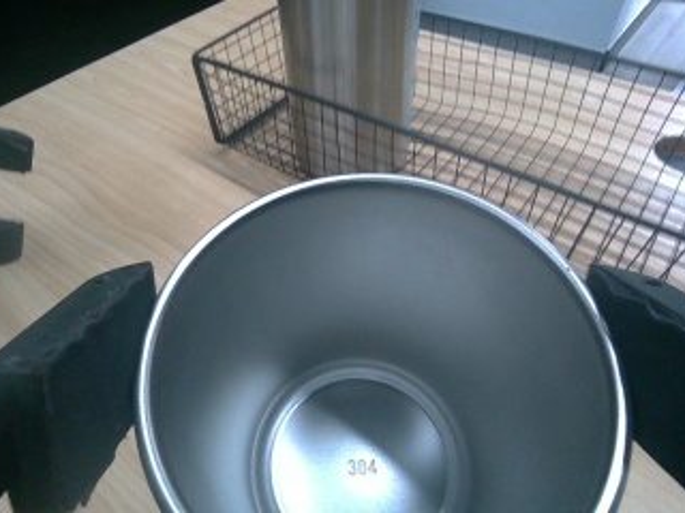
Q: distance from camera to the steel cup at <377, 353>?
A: ~11.6 centimeters
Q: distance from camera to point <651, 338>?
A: ~7.5 centimeters
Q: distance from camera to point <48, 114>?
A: ~44.0 centimeters
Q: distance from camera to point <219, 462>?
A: ~8.8 centimeters
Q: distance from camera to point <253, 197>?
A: ~34.1 centimeters
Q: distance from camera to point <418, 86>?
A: ~43.1 centimeters
